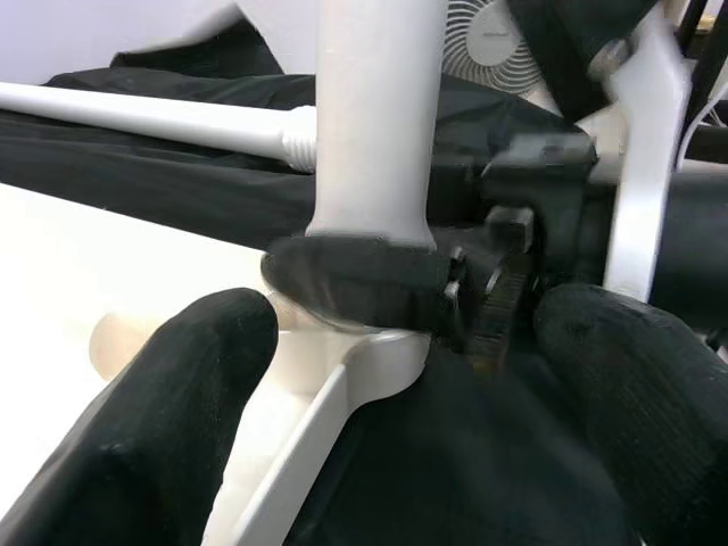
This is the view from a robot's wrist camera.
The spot at pixel (184, 405): less than 3 cm from camera? Reply YES or NO. NO
Depth ordering question: the spot at pixel (639, 375) in front of the spot at pixel (562, 339) relative to the camera? Reply YES or NO. YES
What is the distance between the camera and the spot at pixel (389, 286)? Report lengths in centimeters. 11
Can you tell how far the spot at pixel (478, 317) is from the camera? Report lengths in centimeters. 11
Give the depth of the spot at pixel (158, 149) relative to the camera. Report lengths in centimeters. 41
Let me check the distance from the spot at pixel (158, 149) to the spot at pixel (389, 286). Report lengths in centimeters. 37
Could you estimate how far the spot at pixel (598, 263) is from the camera? Report lengths in centimeters. 11
In the actual world, the spot at pixel (598, 263) is how far from the spot at pixel (478, 317)? Report lengths in centimeters. 3
